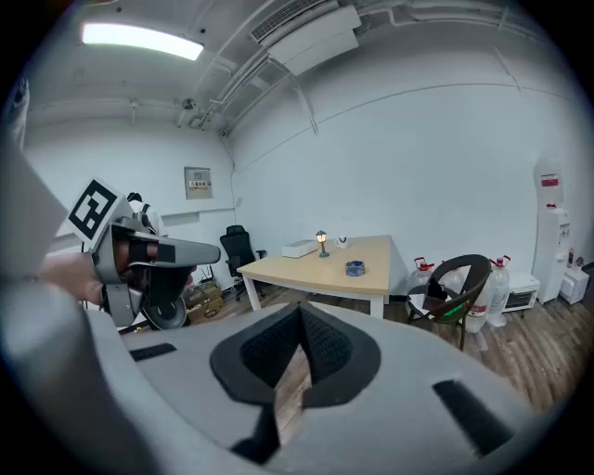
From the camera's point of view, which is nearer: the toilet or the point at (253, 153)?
The camera can't see the toilet from here.
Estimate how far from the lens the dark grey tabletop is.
This image doesn't seem to have a dark grey tabletop in it.
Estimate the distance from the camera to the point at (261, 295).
Somewhere near 2.02 metres.
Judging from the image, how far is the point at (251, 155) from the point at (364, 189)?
1.95 metres or so.
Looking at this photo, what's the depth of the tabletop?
0.76 metres.
